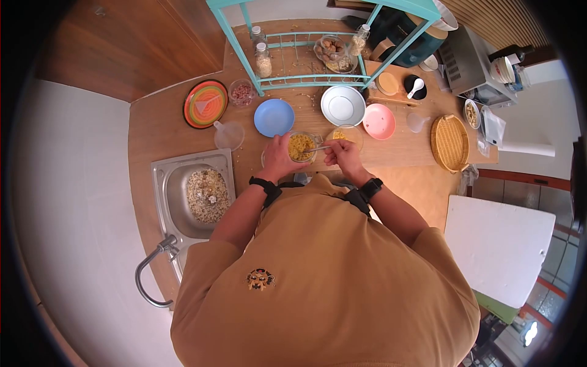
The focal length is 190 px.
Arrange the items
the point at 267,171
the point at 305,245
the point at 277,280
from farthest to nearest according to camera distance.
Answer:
the point at 267,171
the point at 305,245
the point at 277,280

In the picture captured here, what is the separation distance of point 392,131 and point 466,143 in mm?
534

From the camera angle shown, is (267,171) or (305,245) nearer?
(305,245)

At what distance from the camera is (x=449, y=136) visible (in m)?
0.705

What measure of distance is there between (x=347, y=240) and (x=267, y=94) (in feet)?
1.979

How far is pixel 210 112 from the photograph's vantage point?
25.57 inches

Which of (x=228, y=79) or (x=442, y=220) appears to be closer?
(x=228, y=79)

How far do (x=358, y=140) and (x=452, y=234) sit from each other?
2045mm

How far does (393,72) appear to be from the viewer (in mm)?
627

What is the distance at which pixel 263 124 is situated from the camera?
65.2cm

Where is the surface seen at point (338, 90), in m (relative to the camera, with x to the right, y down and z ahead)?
(0.142, -0.340, 0.612)

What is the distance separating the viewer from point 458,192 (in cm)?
178.1

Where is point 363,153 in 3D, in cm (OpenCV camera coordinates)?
(24.6, -11.7, 68.5)

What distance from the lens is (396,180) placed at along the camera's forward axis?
1.622 metres

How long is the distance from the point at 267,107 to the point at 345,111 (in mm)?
287

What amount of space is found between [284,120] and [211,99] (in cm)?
31.4

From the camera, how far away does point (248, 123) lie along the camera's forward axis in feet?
2.181

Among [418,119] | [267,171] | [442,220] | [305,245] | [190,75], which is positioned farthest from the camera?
[442,220]

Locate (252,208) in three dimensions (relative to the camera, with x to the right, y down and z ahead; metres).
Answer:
(-0.116, 0.059, 0.458)

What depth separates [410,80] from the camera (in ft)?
2.022

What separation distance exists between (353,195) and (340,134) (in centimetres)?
30.1

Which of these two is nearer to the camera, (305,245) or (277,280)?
(277,280)

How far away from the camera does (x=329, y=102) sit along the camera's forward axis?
63.2 centimetres
